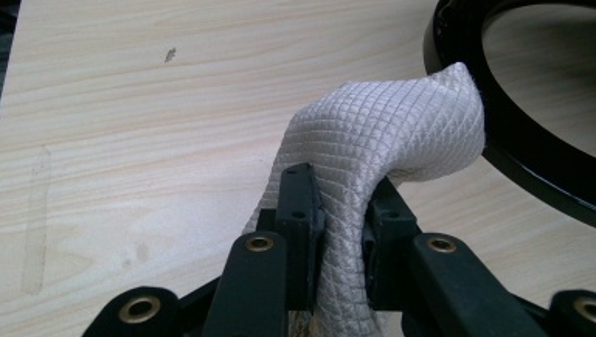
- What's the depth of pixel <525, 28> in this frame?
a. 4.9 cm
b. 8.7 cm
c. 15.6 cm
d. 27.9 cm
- d. 27.9 cm
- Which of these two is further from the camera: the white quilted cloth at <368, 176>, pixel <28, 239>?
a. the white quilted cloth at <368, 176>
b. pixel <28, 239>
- b. pixel <28, 239>
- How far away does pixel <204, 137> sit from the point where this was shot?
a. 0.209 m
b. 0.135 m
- a. 0.209 m
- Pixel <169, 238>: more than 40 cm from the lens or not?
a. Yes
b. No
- b. No
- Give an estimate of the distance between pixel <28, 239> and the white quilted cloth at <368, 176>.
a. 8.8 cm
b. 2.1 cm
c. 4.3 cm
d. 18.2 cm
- d. 18.2 cm
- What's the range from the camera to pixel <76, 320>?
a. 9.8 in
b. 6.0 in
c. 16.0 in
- b. 6.0 in
